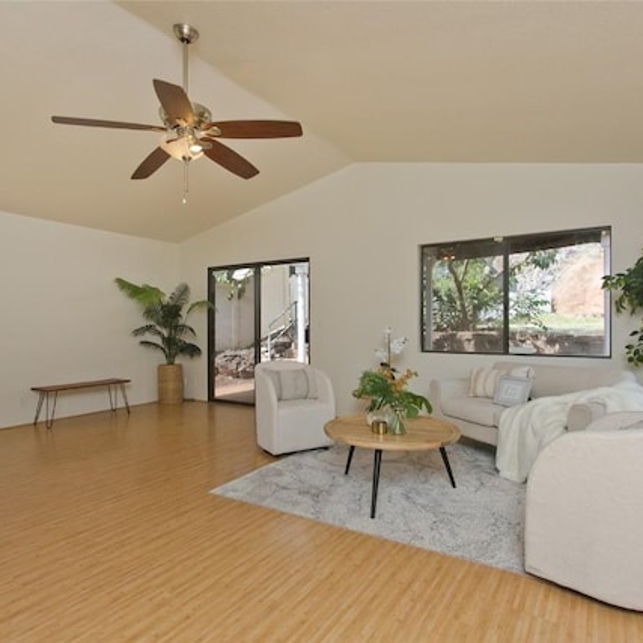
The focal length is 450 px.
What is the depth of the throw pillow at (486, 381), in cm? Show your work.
Edge pixels: (472, 373), (503, 373)
Physical span ~ 32.9 cm
Span in pixels = 503 - 472 = 31 px
Depth = focal length * physical span / span in pixels = 450 * 32.9 / 31 = 477.6 cm
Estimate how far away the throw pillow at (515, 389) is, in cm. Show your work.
Edge pixels: (494, 391), (530, 391)
Physical span ~ 34.3 cm
Span in pixels = 530 - 494 = 36 px
Depth = focal length * physical span / span in pixels = 450 * 34.3 / 36 = 428.7 cm
